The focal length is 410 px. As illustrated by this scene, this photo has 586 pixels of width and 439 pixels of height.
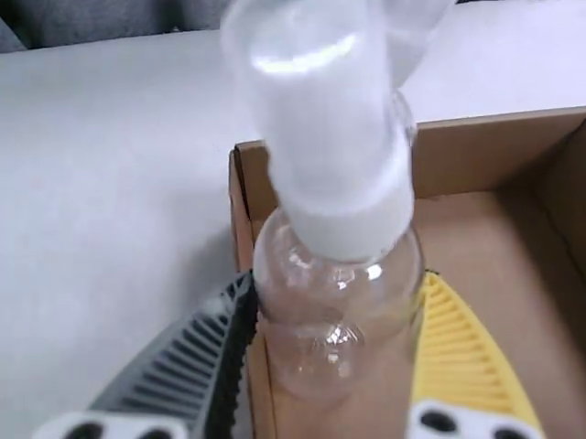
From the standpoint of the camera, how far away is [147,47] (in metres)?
0.334

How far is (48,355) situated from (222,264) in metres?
0.087

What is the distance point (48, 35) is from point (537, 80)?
379 mm

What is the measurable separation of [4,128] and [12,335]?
161mm

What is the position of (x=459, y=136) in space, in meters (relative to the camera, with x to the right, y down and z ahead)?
(0.083, -0.043, 0.208)

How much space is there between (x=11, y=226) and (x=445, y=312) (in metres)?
0.230

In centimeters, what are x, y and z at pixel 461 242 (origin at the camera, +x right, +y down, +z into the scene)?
(9.2, 1.1, 22.7)

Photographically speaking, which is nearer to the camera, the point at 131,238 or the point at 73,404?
the point at 73,404

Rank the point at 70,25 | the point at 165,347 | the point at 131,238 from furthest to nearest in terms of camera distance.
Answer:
the point at 70,25 > the point at 131,238 > the point at 165,347

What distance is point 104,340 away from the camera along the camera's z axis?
0.619ft

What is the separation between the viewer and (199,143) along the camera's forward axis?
265mm

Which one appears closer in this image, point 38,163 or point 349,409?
point 349,409

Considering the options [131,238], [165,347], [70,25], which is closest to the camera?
[165,347]

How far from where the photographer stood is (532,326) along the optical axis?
0.200 meters

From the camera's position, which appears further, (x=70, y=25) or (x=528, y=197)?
(x=70, y=25)

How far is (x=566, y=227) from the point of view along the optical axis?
0.726ft

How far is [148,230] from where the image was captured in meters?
0.224

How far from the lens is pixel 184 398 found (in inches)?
3.35

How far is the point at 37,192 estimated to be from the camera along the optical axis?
244mm

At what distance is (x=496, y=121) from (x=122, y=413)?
19.9 centimetres

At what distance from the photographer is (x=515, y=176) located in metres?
0.236

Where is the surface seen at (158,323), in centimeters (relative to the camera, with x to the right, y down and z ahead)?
(-6.3, 4.7, 19.3)

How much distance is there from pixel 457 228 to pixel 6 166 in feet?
0.898
